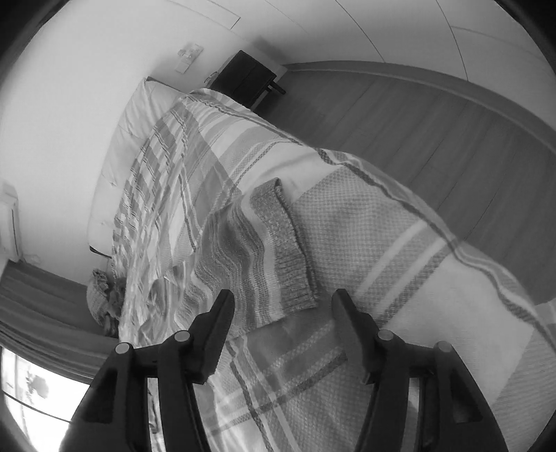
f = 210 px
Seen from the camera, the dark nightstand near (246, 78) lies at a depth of 108.9cm.
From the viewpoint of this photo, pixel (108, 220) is 138.8cm away.
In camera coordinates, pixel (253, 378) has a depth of 11.8cm.
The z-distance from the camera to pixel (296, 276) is 11.4cm.
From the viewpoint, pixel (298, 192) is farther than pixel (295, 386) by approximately 4.0cm.
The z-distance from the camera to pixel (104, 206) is 130.9cm.
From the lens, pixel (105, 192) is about 125.6cm away.
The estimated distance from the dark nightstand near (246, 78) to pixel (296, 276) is 145.2cm.
